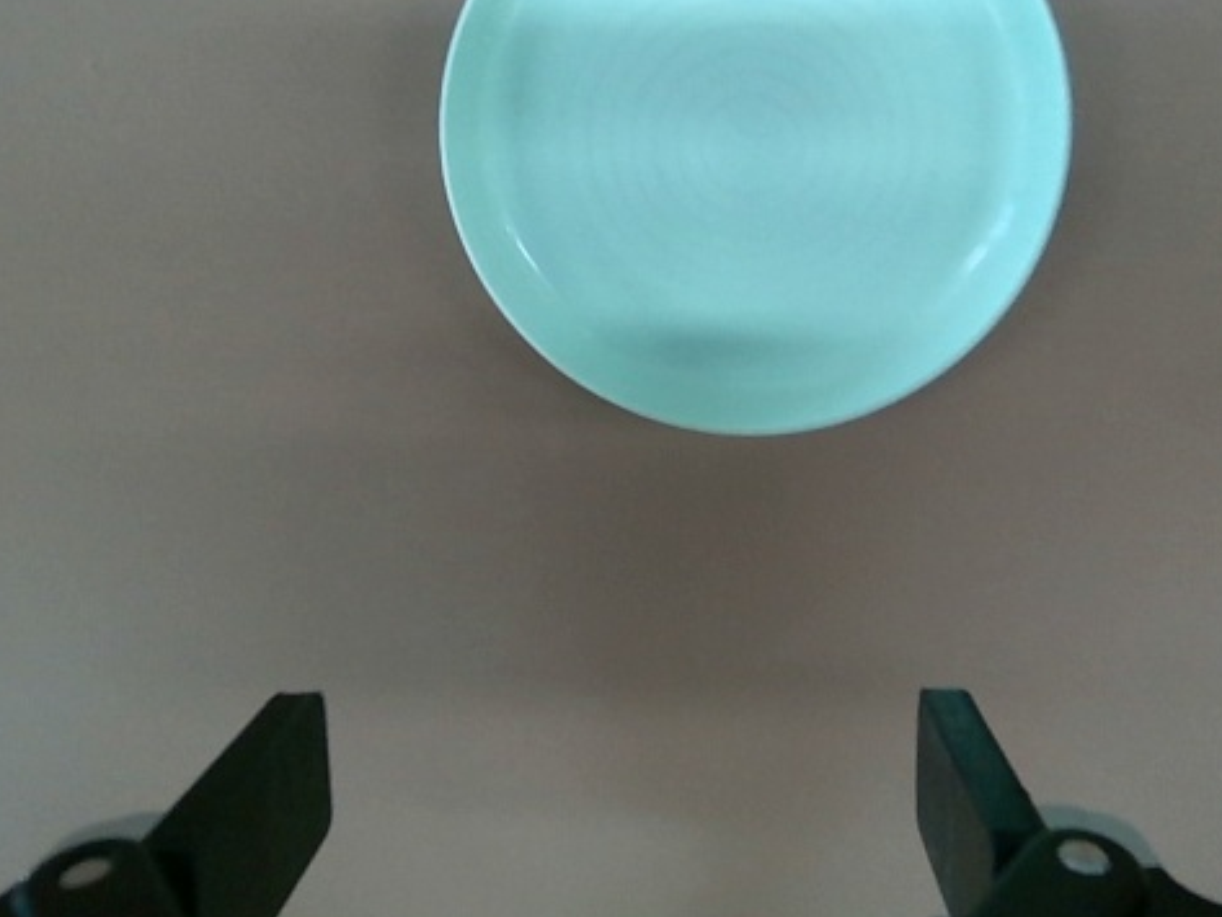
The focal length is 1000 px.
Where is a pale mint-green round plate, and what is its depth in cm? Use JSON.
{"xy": [758, 112], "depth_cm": 30.8}
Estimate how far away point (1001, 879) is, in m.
0.11
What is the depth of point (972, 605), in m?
0.39
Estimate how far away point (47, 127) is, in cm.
32.0
